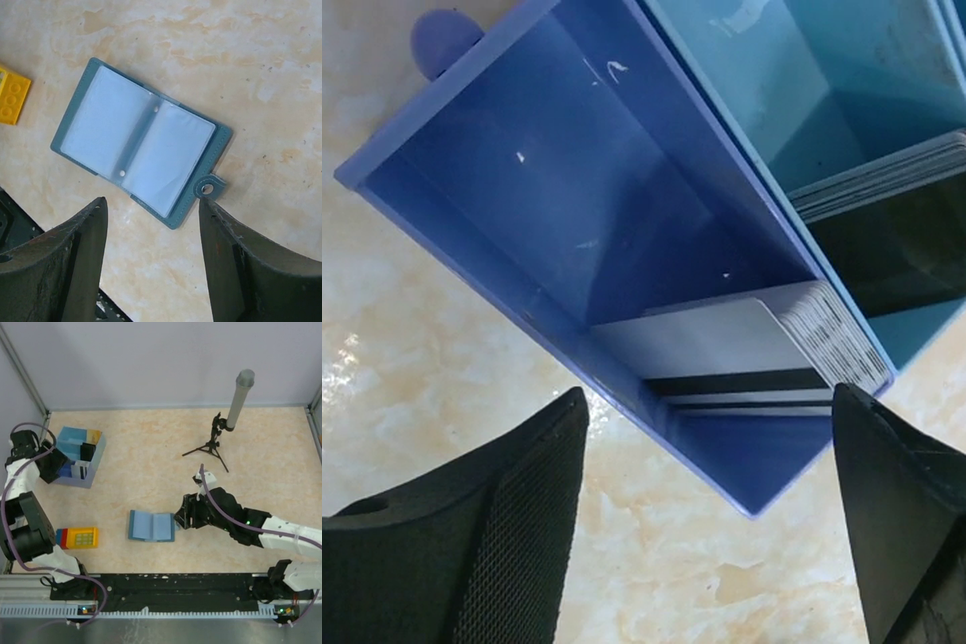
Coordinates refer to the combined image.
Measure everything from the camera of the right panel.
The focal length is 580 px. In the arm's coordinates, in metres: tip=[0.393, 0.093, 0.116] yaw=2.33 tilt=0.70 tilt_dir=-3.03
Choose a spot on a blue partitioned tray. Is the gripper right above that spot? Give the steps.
Blue partitioned tray: pixel (540, 174)
Where the gripper would land: (607, 302)
Gap right in the picture ≈ -0.022 m
Gap up in the picture ≈ 0.050 m
Picture right, in the arm's axes = (cos(yaw), sin(yaw)) = (cos(2.33), sin(2.33)) = (-0.688, 0.725)
Picture up, in the arm's axes = (-sin(yaw), cos(yaw)) = (-0.725, -0.688)
Move = gap right × picture right + gap up × picture up = -0.022 × (-0.688, 0.725) + 0.050 × (-0.725, -0.688) = (-0.021, -0.050) m
New position = tip + move = (0.393, 0.093) + (-0.021, -0.050) = (0.372, 0.043) m
Length of the move = √((-0.021)² + (-0.050)²) = 0.054 m
Lined up (within 0.02 m)? 0.054 ≥ 0.02, so no
